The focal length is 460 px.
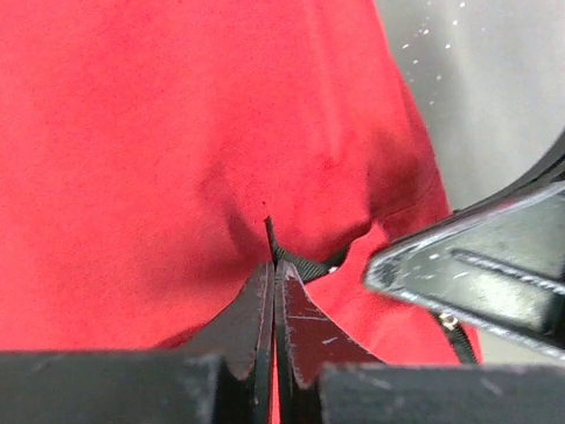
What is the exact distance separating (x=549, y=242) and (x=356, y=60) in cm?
11.1

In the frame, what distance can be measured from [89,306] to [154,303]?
0.082 ft

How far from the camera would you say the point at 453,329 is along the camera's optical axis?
8.59 inches

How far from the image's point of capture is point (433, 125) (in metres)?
0.292

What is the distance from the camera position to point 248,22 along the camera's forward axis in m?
0.189

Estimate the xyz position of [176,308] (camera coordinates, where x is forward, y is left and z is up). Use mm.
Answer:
(186, 43, -40)

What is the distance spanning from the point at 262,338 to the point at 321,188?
12.5 cm

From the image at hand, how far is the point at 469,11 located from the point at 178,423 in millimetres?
326

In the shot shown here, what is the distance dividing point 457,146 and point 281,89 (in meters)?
0.154

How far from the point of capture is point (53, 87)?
0.170m

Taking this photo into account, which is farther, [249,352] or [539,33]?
[539,33]

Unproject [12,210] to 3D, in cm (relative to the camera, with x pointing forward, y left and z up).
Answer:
(16.6, 10.0, 0.0)

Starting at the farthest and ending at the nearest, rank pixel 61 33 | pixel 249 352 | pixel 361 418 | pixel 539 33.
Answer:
pixel 539 33 → pixel 61 33 → pixel 249 352 → pixel 361 418

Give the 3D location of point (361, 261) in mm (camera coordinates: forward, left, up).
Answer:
(201, -34, -22)

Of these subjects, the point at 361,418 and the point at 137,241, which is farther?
the point at 137,241

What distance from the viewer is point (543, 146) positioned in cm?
32.1

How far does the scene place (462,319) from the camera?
6.97 inches

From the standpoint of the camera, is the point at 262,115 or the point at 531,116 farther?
the point at 531,116

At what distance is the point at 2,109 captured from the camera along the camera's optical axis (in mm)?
164

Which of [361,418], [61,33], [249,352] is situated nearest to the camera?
[361,418]

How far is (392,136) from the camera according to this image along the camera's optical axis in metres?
0.221

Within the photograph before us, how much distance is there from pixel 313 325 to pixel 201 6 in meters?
0.145

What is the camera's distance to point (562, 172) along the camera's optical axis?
0.553 feet
